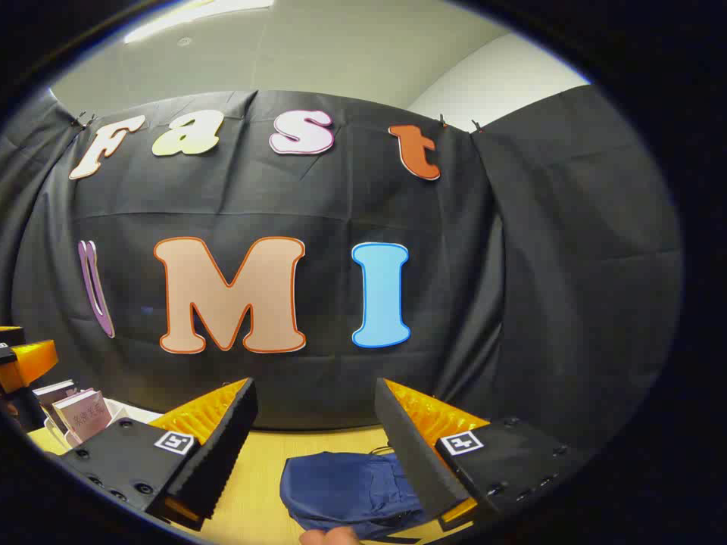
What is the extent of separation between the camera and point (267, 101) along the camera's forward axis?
1.873 ft

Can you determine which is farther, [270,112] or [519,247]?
[519,247]

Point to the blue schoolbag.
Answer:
(345, 486)

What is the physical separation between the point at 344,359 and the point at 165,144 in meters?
0.868

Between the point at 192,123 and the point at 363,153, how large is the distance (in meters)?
0.552

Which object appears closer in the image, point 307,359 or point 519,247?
point 307,359

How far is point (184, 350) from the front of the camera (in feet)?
1.435

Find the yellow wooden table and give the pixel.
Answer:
(254, 477)

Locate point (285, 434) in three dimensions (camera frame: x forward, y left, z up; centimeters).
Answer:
(52.5, 20.2, -53.4)

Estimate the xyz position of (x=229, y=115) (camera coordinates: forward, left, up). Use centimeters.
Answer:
(50.8, 37.9, 55.9)

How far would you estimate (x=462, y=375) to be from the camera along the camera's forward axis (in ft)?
2.268

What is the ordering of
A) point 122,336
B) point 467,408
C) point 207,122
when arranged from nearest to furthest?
point 122,336 < point 207,122 < point 467,408

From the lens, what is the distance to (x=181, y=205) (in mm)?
467

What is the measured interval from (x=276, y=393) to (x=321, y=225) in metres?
0.506

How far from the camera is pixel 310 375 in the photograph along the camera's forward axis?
54.3cm

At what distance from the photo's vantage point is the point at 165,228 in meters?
0.447

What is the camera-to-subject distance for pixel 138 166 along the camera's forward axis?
403 millimetres

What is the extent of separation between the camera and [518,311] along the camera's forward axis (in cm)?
69.6

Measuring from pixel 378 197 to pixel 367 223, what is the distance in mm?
99
